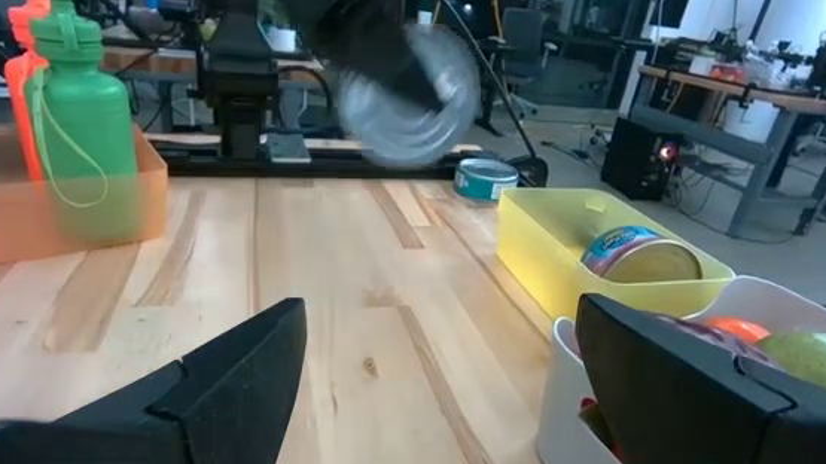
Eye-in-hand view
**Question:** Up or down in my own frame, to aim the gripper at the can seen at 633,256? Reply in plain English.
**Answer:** It's down.

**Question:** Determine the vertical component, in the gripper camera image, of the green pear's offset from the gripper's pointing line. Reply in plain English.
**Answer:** 2.8in down in the tool frame.

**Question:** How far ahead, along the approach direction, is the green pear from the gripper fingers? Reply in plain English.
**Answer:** About 3.5in along the axis.

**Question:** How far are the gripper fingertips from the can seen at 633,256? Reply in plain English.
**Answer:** Around 11.6in to the can seen at 633,256.

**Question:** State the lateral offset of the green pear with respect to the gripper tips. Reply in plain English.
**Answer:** Close to 6.9in right.

